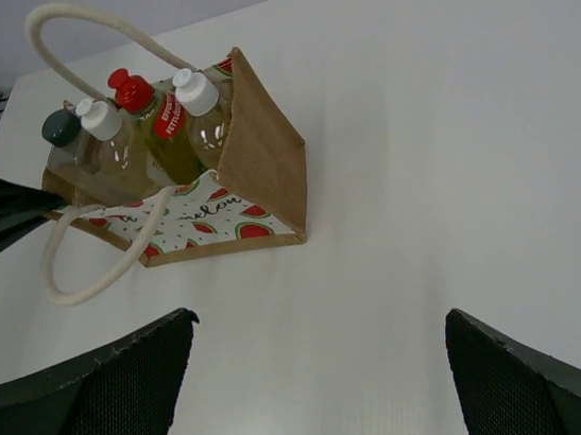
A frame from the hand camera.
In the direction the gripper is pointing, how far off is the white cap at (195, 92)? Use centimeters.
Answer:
Around 23.9 centimeters to go.
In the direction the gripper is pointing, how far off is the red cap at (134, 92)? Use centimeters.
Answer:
Around 24.1 centimeters to go.
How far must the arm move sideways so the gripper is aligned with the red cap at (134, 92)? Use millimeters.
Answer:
Something like 153 millimeters to the left.
